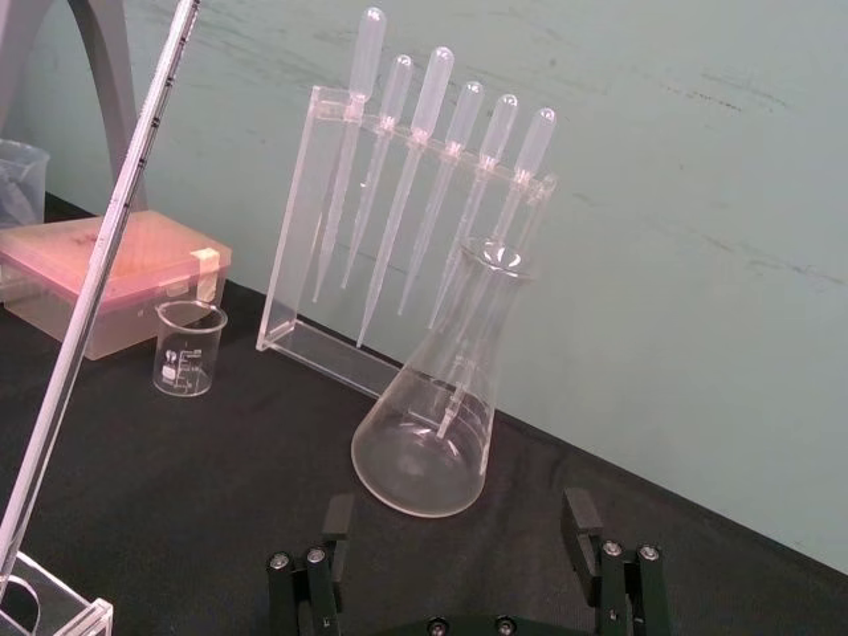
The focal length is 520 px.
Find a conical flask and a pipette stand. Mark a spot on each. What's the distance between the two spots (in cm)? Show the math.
Conical flask: at (419, 449), depth ≈ 31.1 cm
Pipette stand: at (289, 330), depth ≈ 41.6 cm
Gap across the image ≈ 12.7 cm
Depth gap = 41.6 − 31.1 = 10.5 cm
Distance = √(gap across the image² + depth gap²) = √(12.7² + 10.5²) = 16.5 cm
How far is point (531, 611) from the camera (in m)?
0.271
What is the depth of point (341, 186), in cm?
36.5
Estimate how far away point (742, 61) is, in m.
0.508
